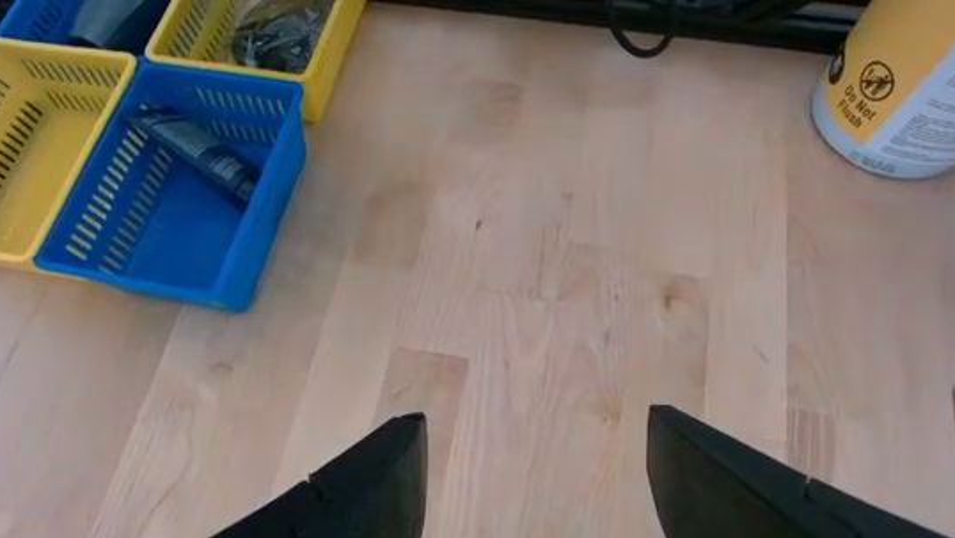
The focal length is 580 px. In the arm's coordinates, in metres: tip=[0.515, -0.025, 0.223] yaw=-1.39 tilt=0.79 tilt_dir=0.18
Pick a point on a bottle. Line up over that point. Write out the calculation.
Bottle: pixel (931, 80)
Where the gripper would land: (500, 534)
Gap right in the image ≈ 0.240 m
Gap up in the image ≈ 0.231 m
Image right, in the arm's axes = (cos(yaw), sin(yaw)) = (cos(-1.39), sin(-1.39)) = (0.180, -0.984)
Image up, in the arm's axes = (-sin(yaw), cos(yaw)) = (0.984, 0.180)
Move = gap right * image right + gap up * image up = 0.240 * (0.180, -0.984) + 0.231 * (0.984, 0.180) = (0.271, -0.195) m
New position = tip + move = (0.515, -0.025) + (0.271, -0.195) = (0.786, -0.220) m
Length of the move = sqrt(0.271^2 + (-0.195)^2) = 0.334 m
Already lined up (within 0.02 m)? 0.334 >= 0.02, so no
